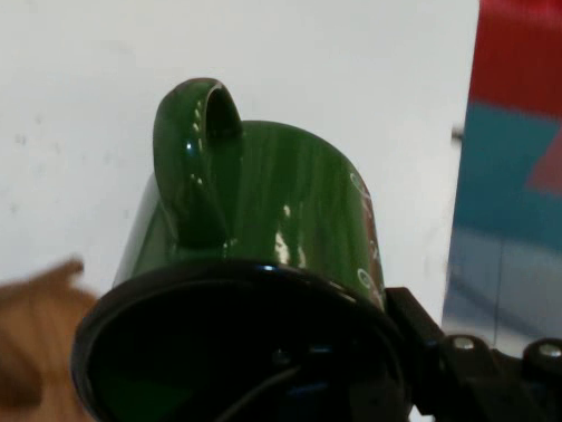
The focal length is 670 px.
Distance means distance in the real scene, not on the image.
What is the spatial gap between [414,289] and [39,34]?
400mm

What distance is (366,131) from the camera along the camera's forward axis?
55.9 cm

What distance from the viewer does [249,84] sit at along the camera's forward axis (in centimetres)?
58.4

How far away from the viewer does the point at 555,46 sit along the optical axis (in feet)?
2.645

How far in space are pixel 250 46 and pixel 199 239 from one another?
49.2 cm

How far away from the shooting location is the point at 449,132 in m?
0.563

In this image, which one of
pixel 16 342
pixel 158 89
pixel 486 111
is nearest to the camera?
pixel 16 342

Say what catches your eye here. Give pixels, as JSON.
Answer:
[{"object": "green mug", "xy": [272, 211]}]

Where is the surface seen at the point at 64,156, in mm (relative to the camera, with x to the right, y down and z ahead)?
(-174, -43, 537)

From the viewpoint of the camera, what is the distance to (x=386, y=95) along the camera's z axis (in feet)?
1.911

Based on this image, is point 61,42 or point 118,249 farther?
point 61,42

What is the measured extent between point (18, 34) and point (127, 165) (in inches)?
7.23

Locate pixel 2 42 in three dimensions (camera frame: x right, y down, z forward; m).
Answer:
(-0.248, -0.150, 0.600)

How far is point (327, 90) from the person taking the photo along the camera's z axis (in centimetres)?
58.2

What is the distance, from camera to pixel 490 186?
3.610 ft

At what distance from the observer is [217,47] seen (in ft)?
1.989

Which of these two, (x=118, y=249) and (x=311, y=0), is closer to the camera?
(x=118, y=249)

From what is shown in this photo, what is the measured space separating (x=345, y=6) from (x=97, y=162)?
0.279 meters
